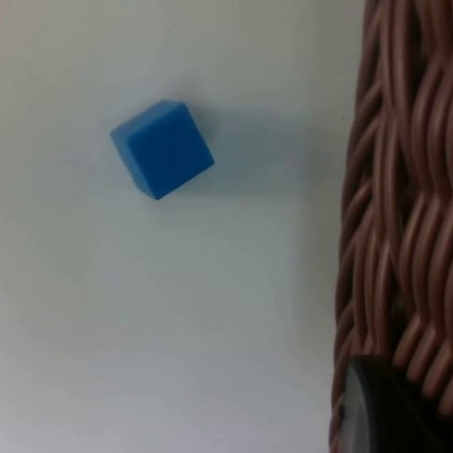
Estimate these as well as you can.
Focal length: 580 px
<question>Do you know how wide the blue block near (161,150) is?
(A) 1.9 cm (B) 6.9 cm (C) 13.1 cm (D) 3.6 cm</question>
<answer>D</answer>
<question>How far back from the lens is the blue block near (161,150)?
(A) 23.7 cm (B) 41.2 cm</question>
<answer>A</answer>
